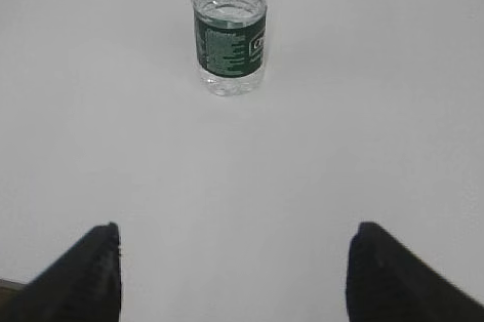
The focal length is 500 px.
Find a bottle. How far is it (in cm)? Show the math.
Position in the image: (229, 3)
Opposite edges: (192, 1), (267, 1)
Size in the image = 267 − 192 = 75 px
Real size ≈ 5.8 cm
Distance from the camera = focal length × real size / size in the image = 500 × 5.8 / 75 = 38.7 cm
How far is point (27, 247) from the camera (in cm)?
36.7
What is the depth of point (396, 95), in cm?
45.3
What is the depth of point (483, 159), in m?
0.411
